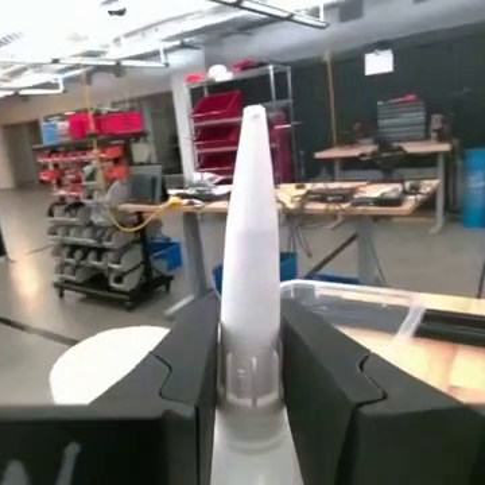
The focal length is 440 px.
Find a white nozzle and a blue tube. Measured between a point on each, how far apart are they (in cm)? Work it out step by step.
White nozzle: pixel (251, 262), depth ≈ 8.7 cm
Blue tube: pixel (478, 155), depth ≈ 382.6 cm
Difference in the image plane ≈ 251.7 cm
Depth difference = 382.6 - 8.7 = 373.9 cm
Total distance = √(difference in the image plane² + depth difference²) = √(251.7² + 373.9²) = 450.7 cm
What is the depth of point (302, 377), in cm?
8.0
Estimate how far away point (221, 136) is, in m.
5.18
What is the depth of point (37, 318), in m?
3.20
